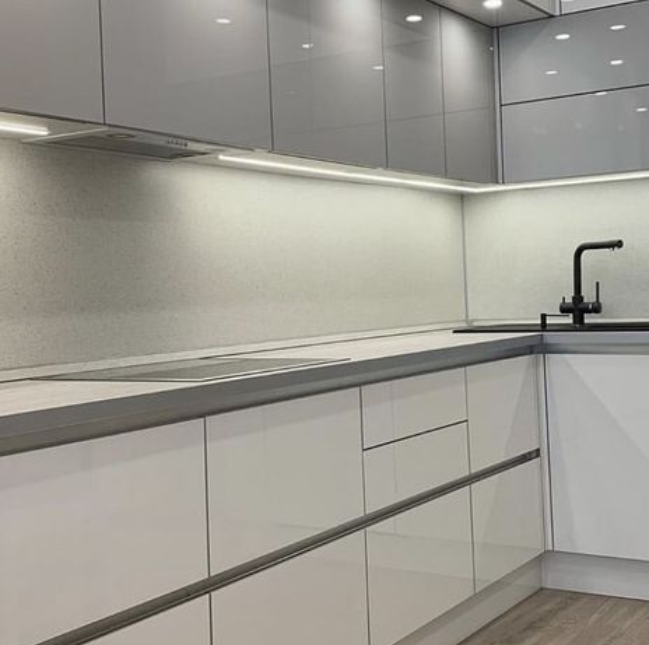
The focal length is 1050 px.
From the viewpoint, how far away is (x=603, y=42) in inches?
155

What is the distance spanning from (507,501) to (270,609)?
1.28 metres

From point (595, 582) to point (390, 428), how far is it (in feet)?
4.35

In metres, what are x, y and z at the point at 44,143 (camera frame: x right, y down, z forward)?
(-0.69, -0.44, 2.63)

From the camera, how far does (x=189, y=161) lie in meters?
3.08

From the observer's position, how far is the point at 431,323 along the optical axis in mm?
4298

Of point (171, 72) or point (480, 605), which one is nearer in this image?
point (171, 72)

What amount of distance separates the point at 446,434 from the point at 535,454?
2.23ft

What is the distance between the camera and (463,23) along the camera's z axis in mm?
3965

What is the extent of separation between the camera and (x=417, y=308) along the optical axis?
4.21 m

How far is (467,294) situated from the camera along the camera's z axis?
15.0 ft

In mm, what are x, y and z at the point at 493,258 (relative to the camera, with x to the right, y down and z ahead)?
(726, -277, 4492)

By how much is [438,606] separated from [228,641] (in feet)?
3.07

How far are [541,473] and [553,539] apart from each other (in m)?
0.24

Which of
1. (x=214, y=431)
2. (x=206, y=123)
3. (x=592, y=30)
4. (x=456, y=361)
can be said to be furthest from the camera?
(x=592, y=30)

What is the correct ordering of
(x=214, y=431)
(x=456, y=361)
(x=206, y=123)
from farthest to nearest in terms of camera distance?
(x=456, y=361) > (x=206, y=123) > (x=214, y=431)

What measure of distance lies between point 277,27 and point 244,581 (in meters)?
1.51

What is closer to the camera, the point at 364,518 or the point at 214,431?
the point at 214,431

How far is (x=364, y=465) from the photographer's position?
2.72 meters

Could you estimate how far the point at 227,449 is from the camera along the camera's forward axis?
2.28 m

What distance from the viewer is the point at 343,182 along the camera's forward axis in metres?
3.79

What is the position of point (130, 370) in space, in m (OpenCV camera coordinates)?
(-0.50, 0.12, 2.76)

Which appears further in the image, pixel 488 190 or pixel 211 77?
pixel 488 190
